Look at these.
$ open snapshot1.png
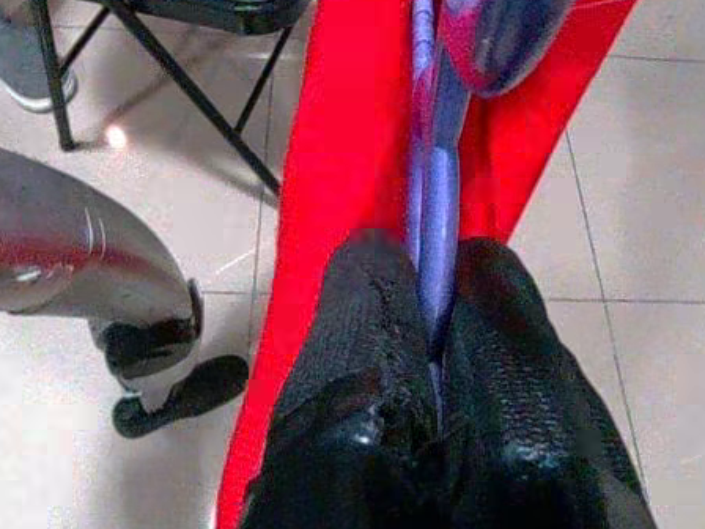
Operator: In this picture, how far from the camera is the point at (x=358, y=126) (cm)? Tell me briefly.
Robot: Estimated at 11.2 cm.
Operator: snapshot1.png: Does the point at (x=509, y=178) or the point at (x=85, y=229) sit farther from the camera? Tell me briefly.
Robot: The point at (x=85, y=229) is more distant.
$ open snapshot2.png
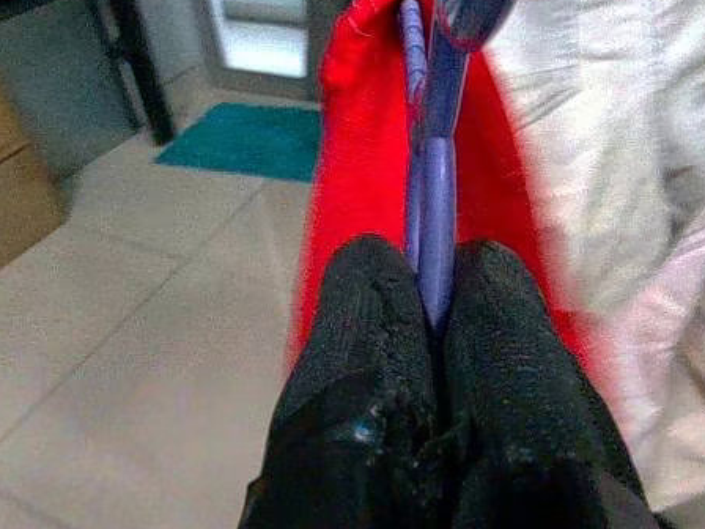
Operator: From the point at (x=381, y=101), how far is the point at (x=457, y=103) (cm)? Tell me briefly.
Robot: About 7.0 cm apart.
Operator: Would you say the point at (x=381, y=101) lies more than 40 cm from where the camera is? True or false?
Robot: False.
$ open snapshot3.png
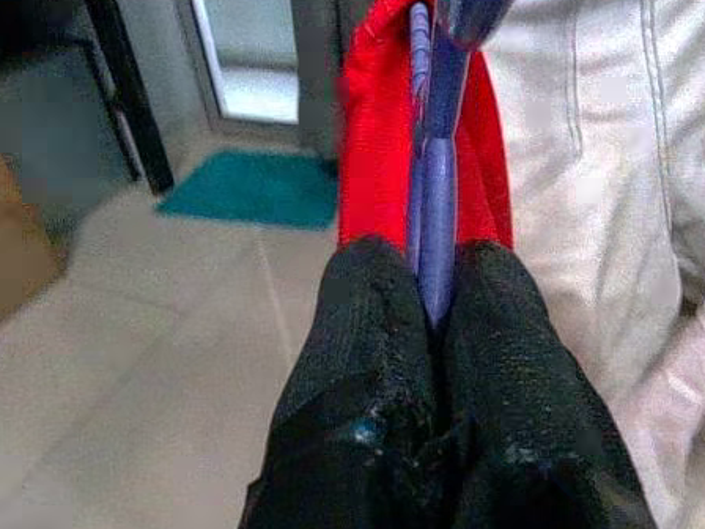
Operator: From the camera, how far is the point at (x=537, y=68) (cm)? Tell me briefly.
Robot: It's about 43.4 cm away.
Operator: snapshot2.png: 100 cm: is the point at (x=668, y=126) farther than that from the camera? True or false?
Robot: False.
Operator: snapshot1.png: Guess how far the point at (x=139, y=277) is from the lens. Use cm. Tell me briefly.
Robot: About 50.1 cm from the camera.
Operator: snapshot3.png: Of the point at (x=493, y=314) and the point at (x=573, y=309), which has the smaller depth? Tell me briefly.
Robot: The closer one is the point at (x=493, y=314).
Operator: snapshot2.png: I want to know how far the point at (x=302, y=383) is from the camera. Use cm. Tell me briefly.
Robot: That's 6.6 cm.
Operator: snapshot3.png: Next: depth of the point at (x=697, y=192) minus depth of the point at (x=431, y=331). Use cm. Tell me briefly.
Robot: About 40.4 cm further away.
